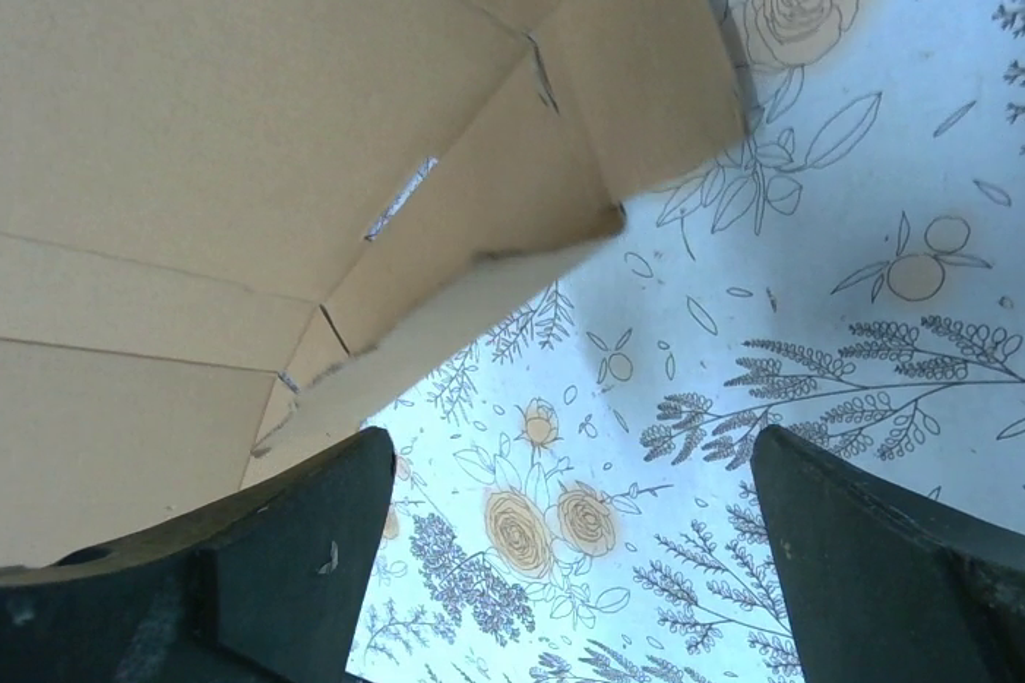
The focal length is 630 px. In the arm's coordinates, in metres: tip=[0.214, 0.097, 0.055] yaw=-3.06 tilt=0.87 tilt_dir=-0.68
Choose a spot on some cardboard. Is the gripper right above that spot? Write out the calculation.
Cardboard: at (193, 139)
Spot straight below the gripper: (687, 377)
Gap right in the image ≈ -0.134 m
Gap up in the image ≈ 0.069 m
Image right, in the arm's axes = (cos(yaw), sin(yaw)) = (cos(-3.06), sin(-3.06)) = (-0.997, -0.082)
Image up, in the arm's axes = (-sin(yaw), cos(yaw)) = (0.082, -0.997)
Move = gap right * image right + gap up * image up = -0.134 * (-0.997, -0.082) + 0.069 * (0.082, -0.997) = (0.139, -0.058) m
Goal = tip + move = (0.214, 0.097) + (0.139, -0.058) = (0.353, 0.039) m
Length of the move = sqrt(0.139^2 + (-0.058)^2) = 0.151 m
Lined up (within 0.02 m)? 0.151 >= 0.02, so no
